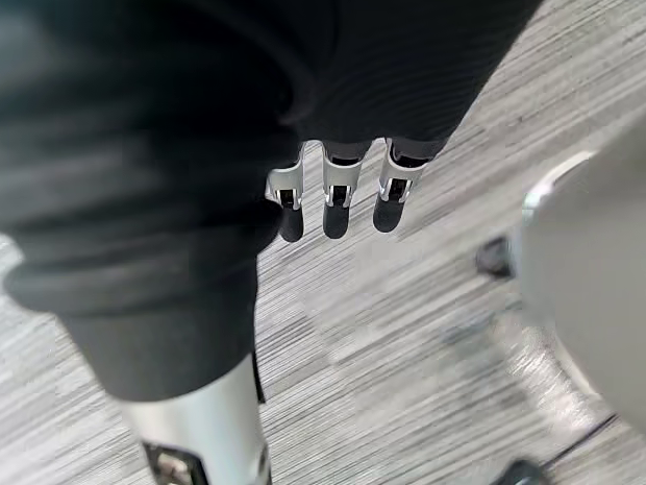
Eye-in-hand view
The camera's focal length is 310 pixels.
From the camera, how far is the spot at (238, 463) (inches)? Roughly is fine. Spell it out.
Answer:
Three inches.
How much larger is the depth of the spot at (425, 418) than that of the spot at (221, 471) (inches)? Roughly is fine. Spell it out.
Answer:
Sixteen inches.
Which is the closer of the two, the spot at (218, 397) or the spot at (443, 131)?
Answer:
The spot at (218, 397).
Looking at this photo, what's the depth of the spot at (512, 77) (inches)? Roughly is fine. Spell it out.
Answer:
Twenty-three inches.
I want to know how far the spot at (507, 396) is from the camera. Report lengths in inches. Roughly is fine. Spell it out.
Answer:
Eighteen inches.
